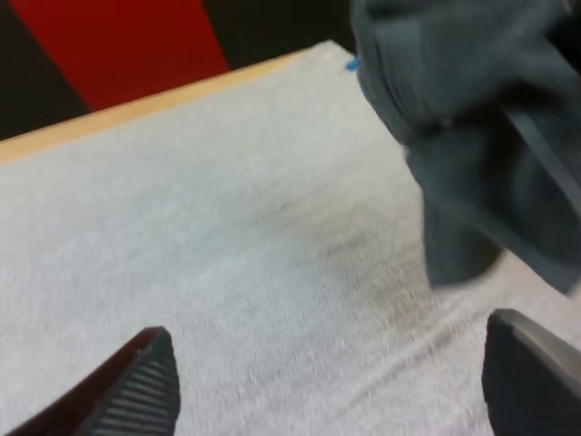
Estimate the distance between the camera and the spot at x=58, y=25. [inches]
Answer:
Roughly 30.2 in.
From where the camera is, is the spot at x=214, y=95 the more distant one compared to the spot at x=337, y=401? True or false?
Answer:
True.
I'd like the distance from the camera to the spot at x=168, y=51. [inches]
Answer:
Roughly 35.5 in.
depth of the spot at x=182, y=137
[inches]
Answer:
Roughly 26.8 in.
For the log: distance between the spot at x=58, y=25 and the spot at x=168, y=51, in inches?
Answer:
Roughly 7.1 in.
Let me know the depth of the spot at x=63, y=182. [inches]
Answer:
Roughly 23.5 in.
